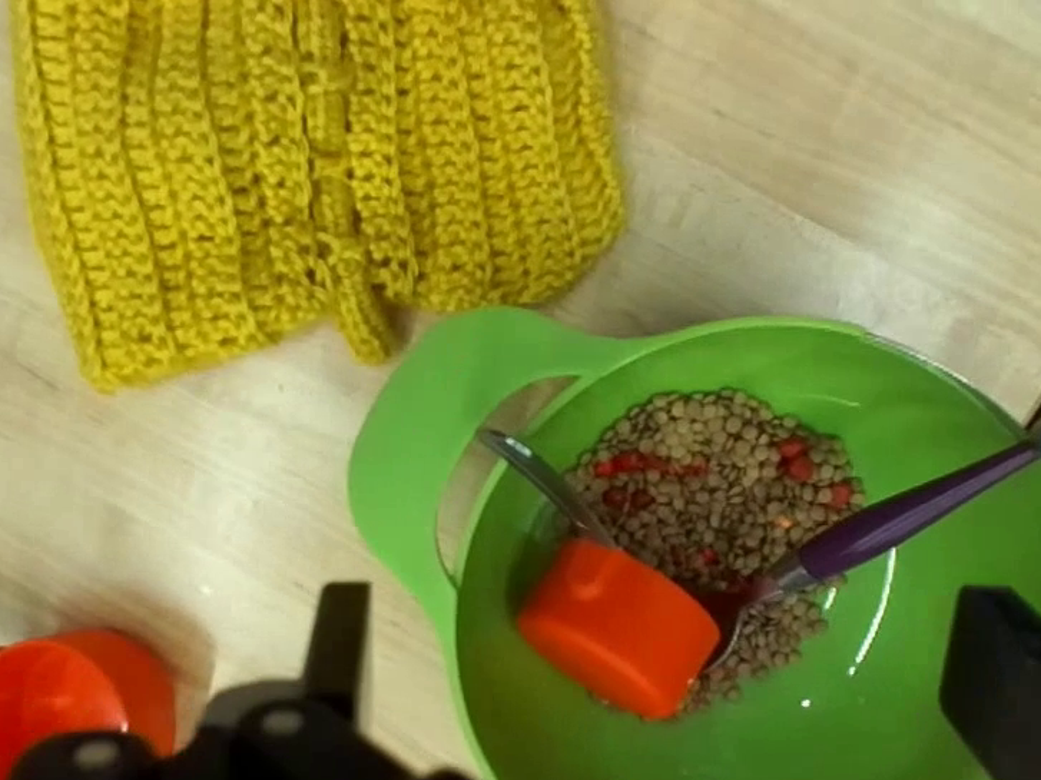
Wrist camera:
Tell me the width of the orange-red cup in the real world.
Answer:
0.059 meters
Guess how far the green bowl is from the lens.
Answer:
0.374 meters
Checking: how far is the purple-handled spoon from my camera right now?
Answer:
0.311 meters
